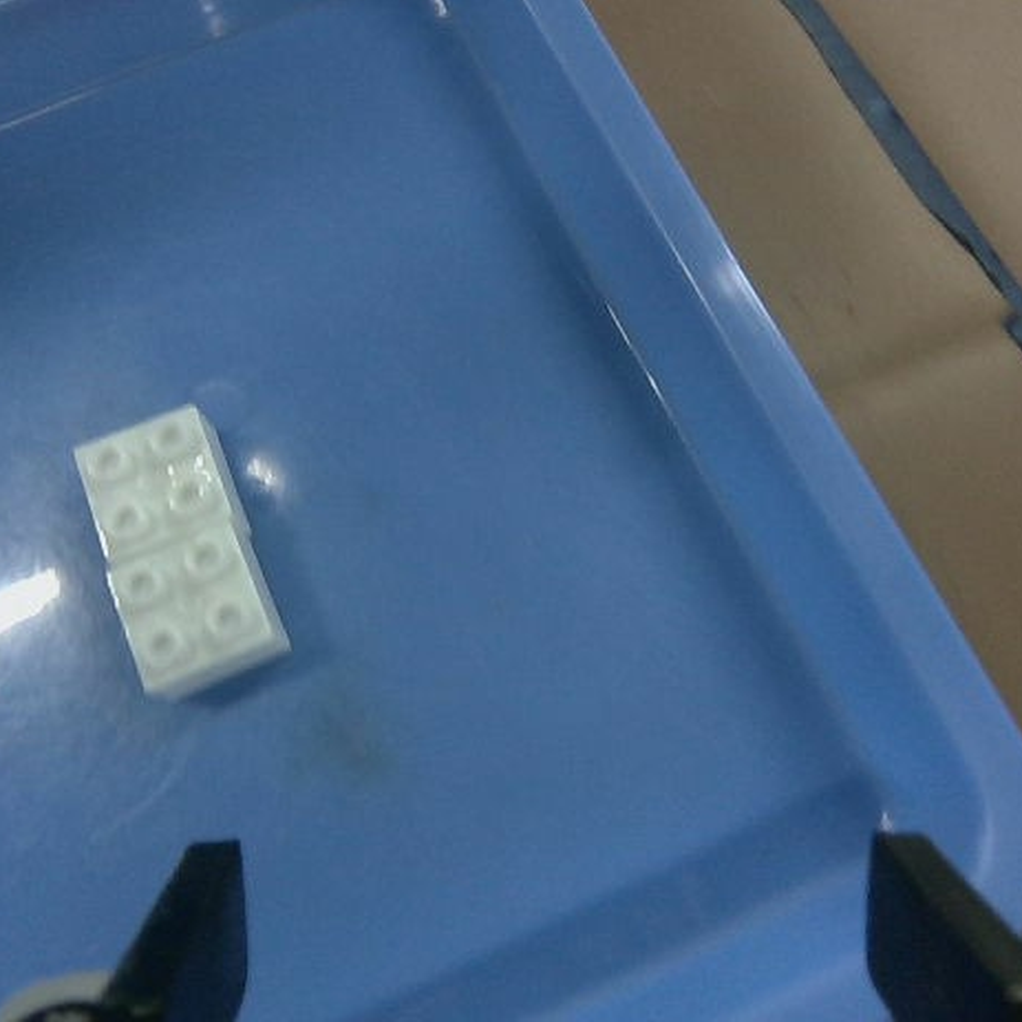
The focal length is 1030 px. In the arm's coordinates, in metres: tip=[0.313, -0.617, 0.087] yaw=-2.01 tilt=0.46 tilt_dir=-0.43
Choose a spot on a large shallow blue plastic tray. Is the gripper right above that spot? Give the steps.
Large shallow blue plastic tray: at (605, 700)
Going straight down, the gripper lands at: (532, 863)
Offset right in the image ~ 0.019 m
Offset up in the image ~ 0.037 m
Image right, in the arm's axes = (cos(yaw), sin(yaw)) = (cos(-2.01), sin(-2.01)) = (-0.425, -0.905)
Image up, in the arm's axes = (-sin(yaw), cos(yaw)) = (0.905, -0.425)
Move = offset right * image right + offset up * image up = 0.019 * (-0.425, -0.905) + 0.037 * (0.905, -0.425) = (0.025, -0.033) m
New position = tip + move = (0.313, -0.617) + (0.025, -0.033) = (0.338, -0.650) m
Length of the move = sqrt(0.025**2 + (-0.033)**2) = 0.041 m
Lined up (within 0.02 m)? 0.041 >= 0.02, so no
